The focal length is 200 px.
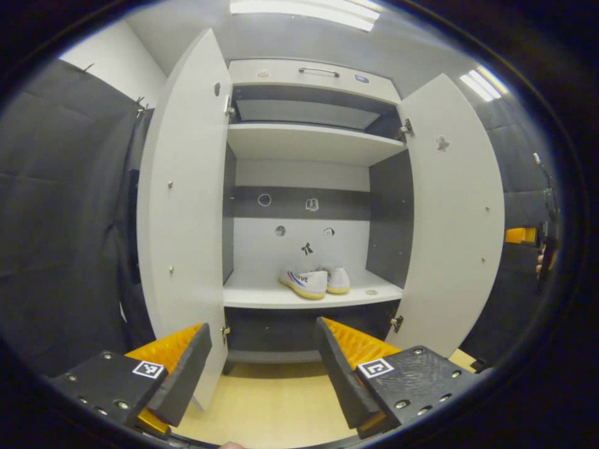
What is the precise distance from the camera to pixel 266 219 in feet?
2.225

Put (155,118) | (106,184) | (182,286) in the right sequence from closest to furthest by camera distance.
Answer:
(155,118), (182,286), (106,184)

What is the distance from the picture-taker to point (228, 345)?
0.478 metres

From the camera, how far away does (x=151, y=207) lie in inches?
5.70

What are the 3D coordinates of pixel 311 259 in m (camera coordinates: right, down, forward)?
(0.047, 0.145, 0.716)

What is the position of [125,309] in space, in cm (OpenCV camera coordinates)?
(-95.2, 56.8, 70.3)

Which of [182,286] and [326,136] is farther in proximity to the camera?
[326,136]

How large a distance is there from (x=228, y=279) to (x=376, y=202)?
0.615m

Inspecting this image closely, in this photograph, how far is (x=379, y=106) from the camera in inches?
20.47

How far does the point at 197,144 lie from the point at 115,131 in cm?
104.1

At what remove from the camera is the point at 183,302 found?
0.698 feet

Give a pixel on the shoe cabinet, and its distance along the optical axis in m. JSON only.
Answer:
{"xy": [309, 143], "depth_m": 0.534}

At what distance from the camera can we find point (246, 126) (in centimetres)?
42.1

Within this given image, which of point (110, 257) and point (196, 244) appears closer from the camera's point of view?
point (196, 244)

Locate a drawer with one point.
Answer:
(309, 74)

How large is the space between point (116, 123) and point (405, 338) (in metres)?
1.700

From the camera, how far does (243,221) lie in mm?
664

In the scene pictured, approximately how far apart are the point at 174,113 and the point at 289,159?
0.553 m

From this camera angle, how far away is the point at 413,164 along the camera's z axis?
494mm
